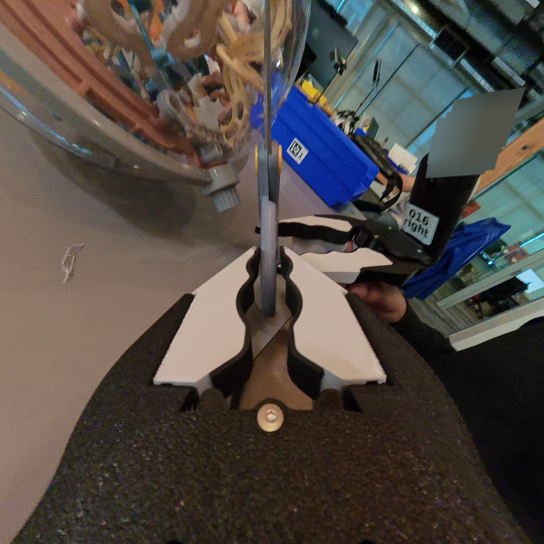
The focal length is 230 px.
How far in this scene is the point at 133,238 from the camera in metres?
0.156

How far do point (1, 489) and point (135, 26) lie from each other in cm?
16.5

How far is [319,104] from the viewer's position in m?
3.641

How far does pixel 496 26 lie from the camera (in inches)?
131.78

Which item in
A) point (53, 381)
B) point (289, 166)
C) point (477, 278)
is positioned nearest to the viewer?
point (53, 381)

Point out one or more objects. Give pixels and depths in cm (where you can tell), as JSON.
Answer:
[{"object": "clear plastic scrap", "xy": [70, 262]}, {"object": "blue bin", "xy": [318, 159], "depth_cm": 45.8}, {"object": "clear globe", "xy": [147, 88]}]

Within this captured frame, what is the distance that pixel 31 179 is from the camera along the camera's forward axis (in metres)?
0.138

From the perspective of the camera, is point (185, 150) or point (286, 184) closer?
point (185, 150)

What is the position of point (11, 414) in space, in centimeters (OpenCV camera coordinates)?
(-9.4, 5.2, 8.2)

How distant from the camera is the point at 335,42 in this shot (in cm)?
451.5

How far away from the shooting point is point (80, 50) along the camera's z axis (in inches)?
3.30

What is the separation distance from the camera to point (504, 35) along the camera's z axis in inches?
131.65

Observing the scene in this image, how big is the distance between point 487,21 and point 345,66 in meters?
2.301

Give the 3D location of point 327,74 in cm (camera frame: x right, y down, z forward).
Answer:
(103.7, -372.6, 429.7)

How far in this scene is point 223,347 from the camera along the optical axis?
0.238ft

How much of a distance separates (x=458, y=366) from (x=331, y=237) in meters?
0.177

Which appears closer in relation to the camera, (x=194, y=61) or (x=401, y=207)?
(x=194, y=61)

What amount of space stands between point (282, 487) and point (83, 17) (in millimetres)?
172
